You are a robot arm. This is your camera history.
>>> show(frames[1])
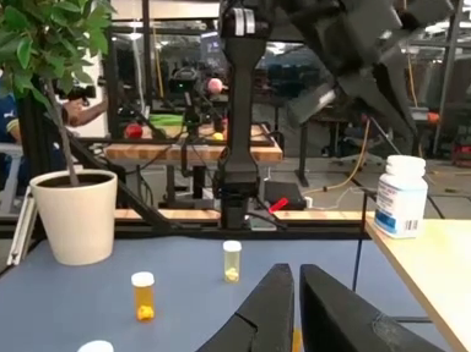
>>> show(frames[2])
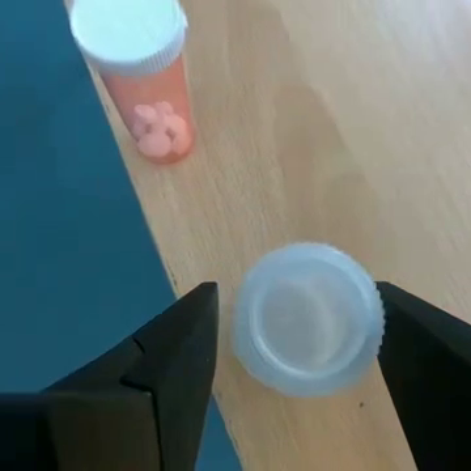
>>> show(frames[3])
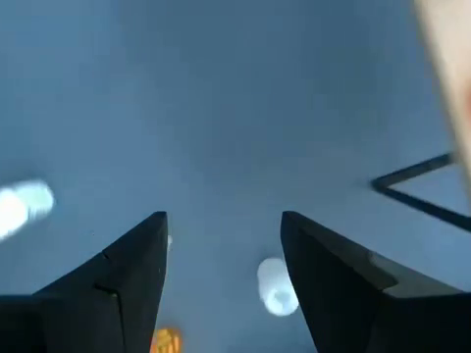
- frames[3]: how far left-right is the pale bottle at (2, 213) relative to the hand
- 7.3 inches left to line up with the pale bottle at (2, 213).
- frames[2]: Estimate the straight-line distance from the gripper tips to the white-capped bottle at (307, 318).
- Around 0.7 inches, I'd say.
